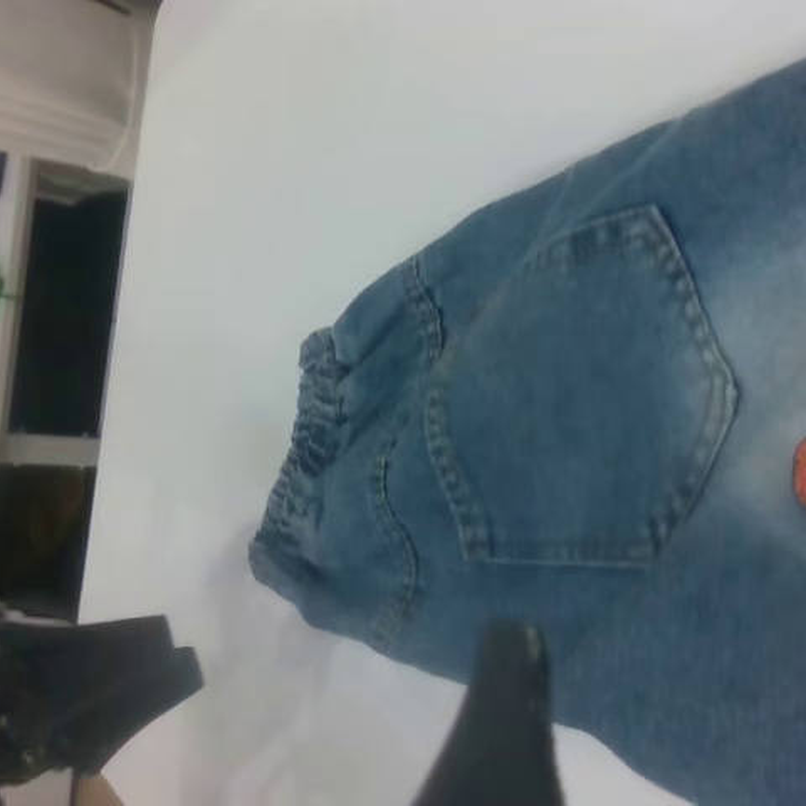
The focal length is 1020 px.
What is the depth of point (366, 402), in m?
0.49
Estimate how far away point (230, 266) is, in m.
0.67
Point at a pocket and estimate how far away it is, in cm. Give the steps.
Position in the image: (581, 403)
Edges: (527, 262), (632, 564)
Apparent span = √((632 - 527)² + (564 - 262)²) = 320 px
Actual span ≈ 12.0 cm
Distance from the camera = focal length × actual span / apparent span = 1020 × 12.0 / 320 = 38.2 cm
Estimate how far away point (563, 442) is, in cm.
37.7
